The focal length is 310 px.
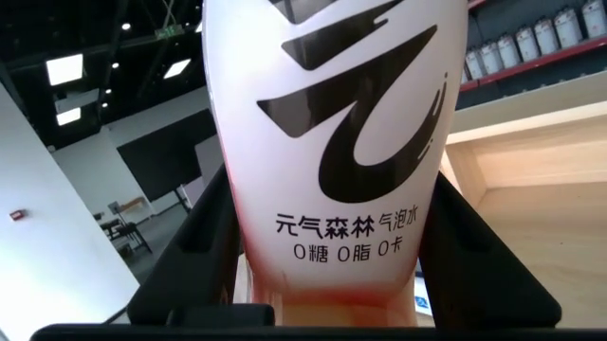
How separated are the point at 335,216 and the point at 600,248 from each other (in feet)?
1.684

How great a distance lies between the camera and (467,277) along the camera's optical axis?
0.071 metres

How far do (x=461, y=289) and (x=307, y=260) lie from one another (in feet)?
0.122

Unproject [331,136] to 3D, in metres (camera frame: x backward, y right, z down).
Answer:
(-0.065, 0.006, -0.007)

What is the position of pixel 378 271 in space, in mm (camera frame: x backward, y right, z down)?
(-84, 21, 28)

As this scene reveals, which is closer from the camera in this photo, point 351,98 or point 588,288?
point 351,98

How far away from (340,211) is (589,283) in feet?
1.527

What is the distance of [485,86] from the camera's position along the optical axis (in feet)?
6.313

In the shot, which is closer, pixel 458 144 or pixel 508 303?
pixel 508 303

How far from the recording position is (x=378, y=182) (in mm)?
71

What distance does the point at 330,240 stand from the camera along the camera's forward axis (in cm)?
7.7

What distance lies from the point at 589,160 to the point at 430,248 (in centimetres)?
59.8

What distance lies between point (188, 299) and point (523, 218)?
1.998 ft

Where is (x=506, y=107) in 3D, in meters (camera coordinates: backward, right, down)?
(-0.539, 0.361, -0.110)

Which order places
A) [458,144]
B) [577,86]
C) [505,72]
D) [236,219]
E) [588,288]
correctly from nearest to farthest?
[236,219] < [588,288] < [577,86] < [458,144] < [505,72]

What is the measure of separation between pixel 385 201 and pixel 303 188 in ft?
0.066

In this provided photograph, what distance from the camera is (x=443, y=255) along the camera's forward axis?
0.083 m

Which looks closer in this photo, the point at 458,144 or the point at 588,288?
the point at 588,288

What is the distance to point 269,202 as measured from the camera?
0.075m

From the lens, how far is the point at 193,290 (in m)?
0.069

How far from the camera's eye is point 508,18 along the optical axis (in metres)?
1.769

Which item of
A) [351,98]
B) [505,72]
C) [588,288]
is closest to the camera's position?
[351,98]

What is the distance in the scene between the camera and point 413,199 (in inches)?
3.07
